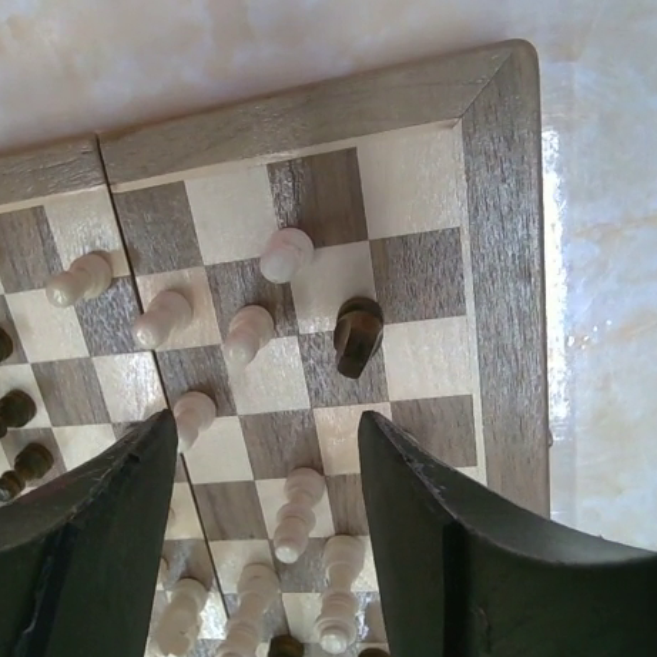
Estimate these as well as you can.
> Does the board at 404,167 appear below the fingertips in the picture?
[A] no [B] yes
[A]
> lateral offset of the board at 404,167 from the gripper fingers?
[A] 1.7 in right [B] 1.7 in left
[A]
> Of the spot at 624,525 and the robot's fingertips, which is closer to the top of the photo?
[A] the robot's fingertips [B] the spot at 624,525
[A]
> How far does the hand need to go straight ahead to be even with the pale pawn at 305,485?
0.8 in.
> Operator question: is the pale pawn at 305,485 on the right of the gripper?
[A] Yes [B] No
[A]
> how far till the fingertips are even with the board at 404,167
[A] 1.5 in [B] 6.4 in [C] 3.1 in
[C]
